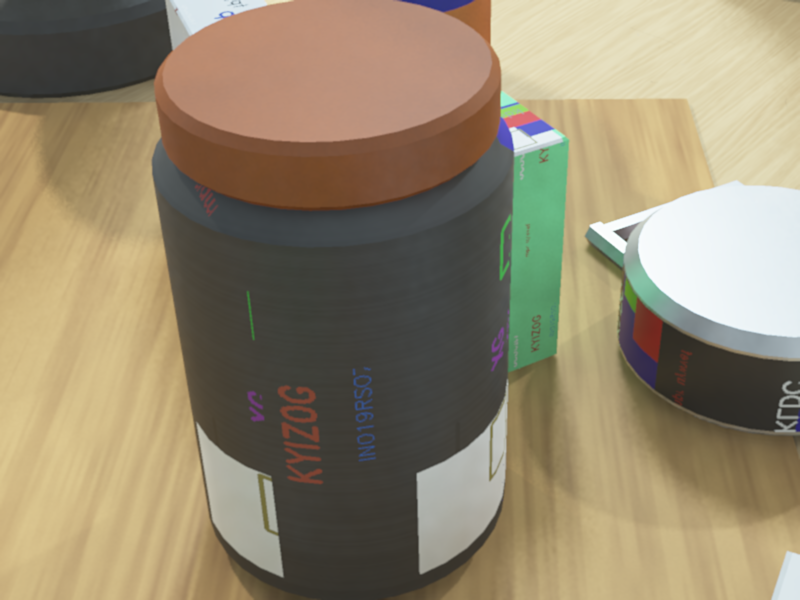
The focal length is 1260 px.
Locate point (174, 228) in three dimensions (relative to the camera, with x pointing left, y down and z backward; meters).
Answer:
(0.046, -0.015, -0.257)

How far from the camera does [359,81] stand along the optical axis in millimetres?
252

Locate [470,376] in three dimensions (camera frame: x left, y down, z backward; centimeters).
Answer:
(-1.5, 1.7, -27.5)

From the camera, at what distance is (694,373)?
1.134ft

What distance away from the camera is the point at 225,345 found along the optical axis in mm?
264

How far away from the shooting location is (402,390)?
0.265 metres

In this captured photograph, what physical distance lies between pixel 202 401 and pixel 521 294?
11.3 centimetres

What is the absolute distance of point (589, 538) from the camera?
32.2cm

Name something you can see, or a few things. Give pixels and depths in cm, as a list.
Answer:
- jar [341, 287]: 24.6 cm

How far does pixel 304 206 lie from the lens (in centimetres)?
23.9

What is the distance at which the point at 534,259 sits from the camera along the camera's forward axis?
35.6 cm

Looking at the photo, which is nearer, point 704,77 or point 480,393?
point 480,393

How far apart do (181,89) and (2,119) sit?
0.965 feet

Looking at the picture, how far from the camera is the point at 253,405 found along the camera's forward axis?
27.0cm

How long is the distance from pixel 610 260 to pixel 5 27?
0.271 m

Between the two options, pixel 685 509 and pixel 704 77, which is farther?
pixel 704 77

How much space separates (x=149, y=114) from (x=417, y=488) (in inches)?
11.19

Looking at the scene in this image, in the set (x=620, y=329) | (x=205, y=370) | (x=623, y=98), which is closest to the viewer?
(x=205, y=370)
